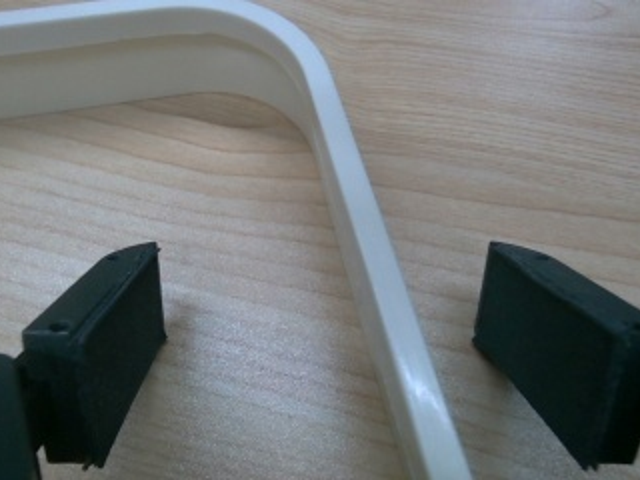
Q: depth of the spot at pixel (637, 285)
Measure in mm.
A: 117 mm
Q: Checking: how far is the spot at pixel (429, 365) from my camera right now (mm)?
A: 67 mm
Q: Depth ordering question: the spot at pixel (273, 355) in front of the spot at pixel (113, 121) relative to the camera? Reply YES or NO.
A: YES
